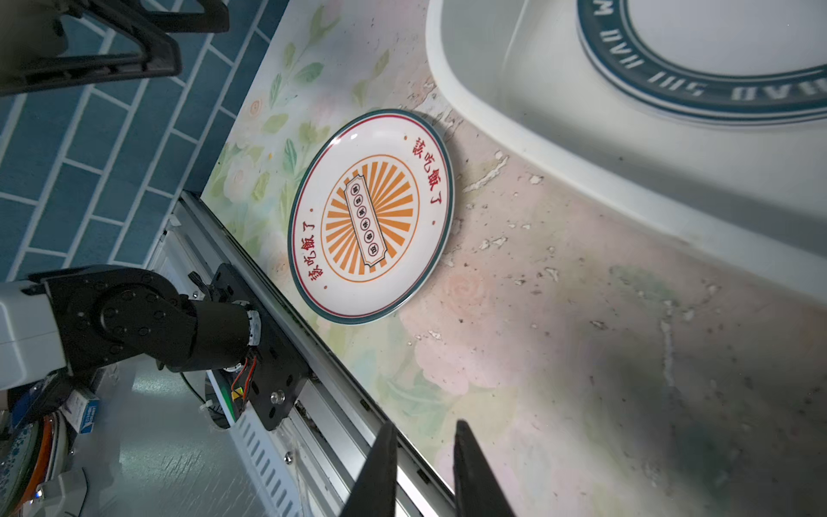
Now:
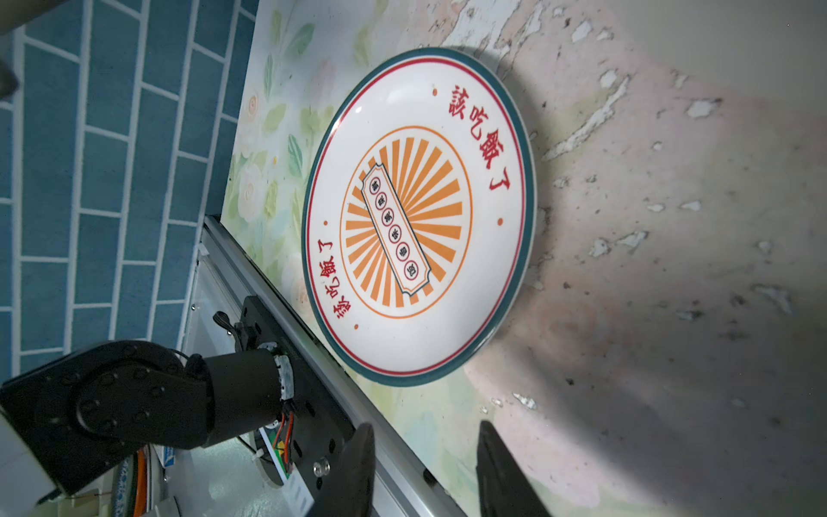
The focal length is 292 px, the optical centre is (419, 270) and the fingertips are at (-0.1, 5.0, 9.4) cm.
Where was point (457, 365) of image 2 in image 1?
[395, 307]
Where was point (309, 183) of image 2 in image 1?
[303, 179]
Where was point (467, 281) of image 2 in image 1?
[408, 259]
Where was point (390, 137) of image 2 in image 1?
[371, 159]
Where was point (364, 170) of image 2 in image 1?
[348, 177]
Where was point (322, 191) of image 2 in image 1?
[313, 186]
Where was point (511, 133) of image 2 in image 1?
[445, 173]
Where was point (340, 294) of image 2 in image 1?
[315, 264]
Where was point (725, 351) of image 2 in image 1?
[532, 300]
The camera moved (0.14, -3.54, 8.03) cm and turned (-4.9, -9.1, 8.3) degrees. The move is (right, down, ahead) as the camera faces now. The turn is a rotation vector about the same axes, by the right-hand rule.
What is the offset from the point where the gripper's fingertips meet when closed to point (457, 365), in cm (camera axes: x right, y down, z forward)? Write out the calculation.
Same point in image 1: (395, 307)
Lens distortion: small
Without the rotation = (395, 307) rotated by (4.9, 9.1, -8.3) degrees = (445, 282)
Disparity in y = 282 − 365 = -83 px
Pixels from centre = 282 − 270 = 12 px
Depth = (focal length × move down − pixels from centre × move ahead) / disparity = (292 × (-3.54) − 12 × 8.03) / (-83) = (-1033.68 − 96.36) / (-83) = -1130.04 / (-83) = 13.6 cm
Right of the camera ≈ 1.7 cm
Down from the camera ≈ 4.2 cm
Offset = (right, down, depth) − fingertips = (1.7, 4.2, 13.6) − (-0.1, 5.0, 9.4) = (1.8, -0.8, 4.2) cm
If I closed now, would that point be between the fingertips? no
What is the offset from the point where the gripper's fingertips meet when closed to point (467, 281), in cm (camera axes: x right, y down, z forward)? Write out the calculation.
Same point in image 1: (408, 259)
Lens distortion: small
Without the rotation = (408, 259) rotated by (4.9, 9.1, -8.3) degrees = (451, 232)
Disparity in y = 232 − 281 = -49 px
Pixels from centre = 232 − 270 = -38 px
Depth = (focal length × move down − pixels from centre × move ahead) / disparity = (292 × (-3.54) − (-38) × 8.03) / (-49) = (-1033.68 − (-305.14)) / (-49) = -728.54 / (-49) = 14.9 cm
Right of the camera = (x − centre x) × depth / focal length = (467 − 419) × 14.9 / 292 = 2.4 cm
Down from the camera = (y − centre y) × depth / focal length = (281 − 270) × 14.9 / 292 = 0.6 cm
Offset = (right, down, depth) − fingertips = (2.4, 0.6, 14.9) − (-0.1, 5.0, 9.4) = (2.5, -4.4, 5.5) cm
If I closed now, would that point be between the fingertips? no
